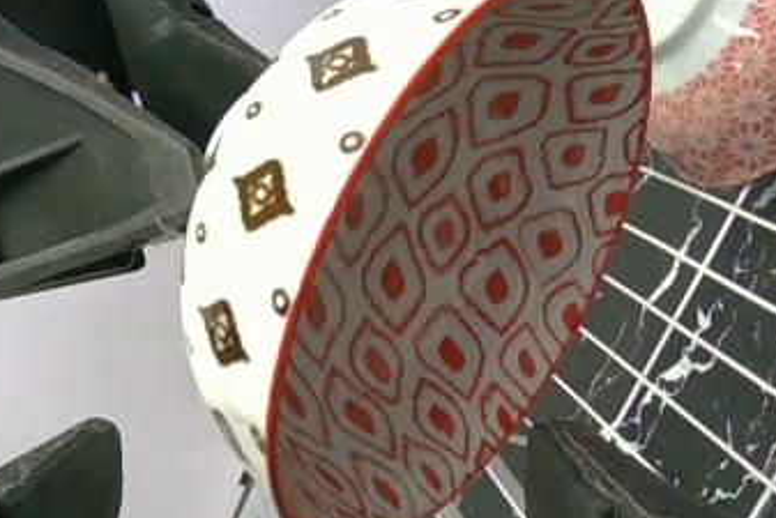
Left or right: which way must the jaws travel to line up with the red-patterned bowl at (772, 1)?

right

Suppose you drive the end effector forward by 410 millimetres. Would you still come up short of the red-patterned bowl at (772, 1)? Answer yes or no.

no

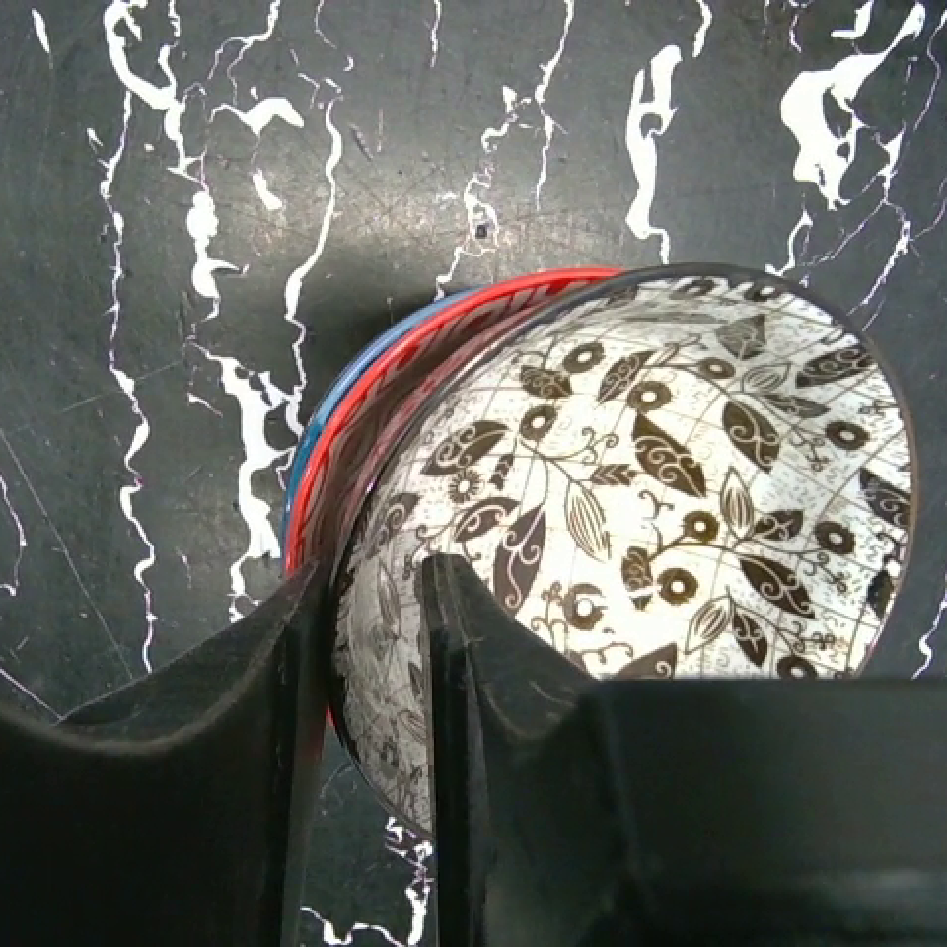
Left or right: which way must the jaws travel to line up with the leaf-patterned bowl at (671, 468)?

right

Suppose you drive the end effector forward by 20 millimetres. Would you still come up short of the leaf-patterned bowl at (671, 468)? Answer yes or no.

yes

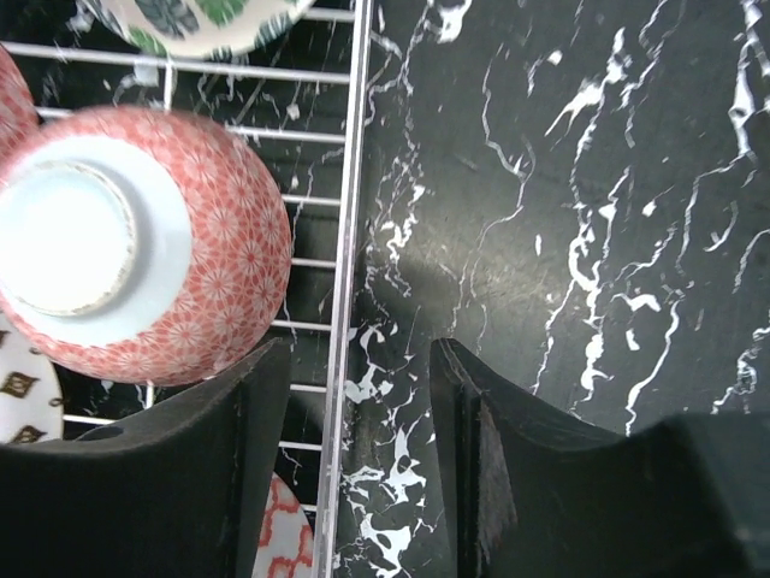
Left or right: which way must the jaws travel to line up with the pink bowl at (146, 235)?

left

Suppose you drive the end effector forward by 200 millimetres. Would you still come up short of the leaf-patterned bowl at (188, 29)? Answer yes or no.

no

